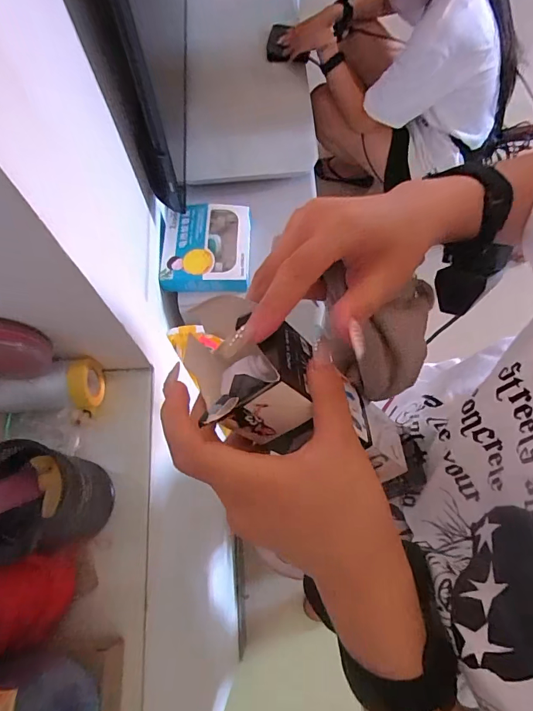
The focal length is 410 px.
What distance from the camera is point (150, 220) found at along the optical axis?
1009 mm

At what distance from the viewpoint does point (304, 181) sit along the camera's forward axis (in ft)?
3.938

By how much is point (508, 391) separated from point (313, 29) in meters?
1.442

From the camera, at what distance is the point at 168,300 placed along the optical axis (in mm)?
1046

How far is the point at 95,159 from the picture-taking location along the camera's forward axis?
90.6cm

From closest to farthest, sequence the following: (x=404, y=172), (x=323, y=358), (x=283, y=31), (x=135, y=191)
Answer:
(x=323, y=358) < (x=135, y=191) < (x=283, y=31) < (x=404, y=172)

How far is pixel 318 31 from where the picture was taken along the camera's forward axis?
130.6cm

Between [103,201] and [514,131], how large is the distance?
1.268 m

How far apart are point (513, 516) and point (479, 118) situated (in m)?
1.412

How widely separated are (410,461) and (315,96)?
4.399 feet

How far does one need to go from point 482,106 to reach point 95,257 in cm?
116.3

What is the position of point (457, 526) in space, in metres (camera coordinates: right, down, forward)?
(0.129, 0.116, 0.269)

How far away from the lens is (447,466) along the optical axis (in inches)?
10.71

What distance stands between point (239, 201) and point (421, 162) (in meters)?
0.650

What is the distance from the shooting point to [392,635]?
0.197 metres

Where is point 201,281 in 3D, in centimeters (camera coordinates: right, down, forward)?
(-15.9, -17.3, 100.8)

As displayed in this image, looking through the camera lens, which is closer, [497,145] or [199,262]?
[199,262]

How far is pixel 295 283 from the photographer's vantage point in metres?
0.204

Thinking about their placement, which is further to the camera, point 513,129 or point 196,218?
point 513,129

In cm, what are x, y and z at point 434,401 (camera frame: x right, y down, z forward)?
(13.8, 3.9, 33.6)

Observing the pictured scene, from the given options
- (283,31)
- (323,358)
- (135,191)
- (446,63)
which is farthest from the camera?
(283,31)

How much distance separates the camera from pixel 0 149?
850mm

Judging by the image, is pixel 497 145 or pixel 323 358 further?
pixel 497 145
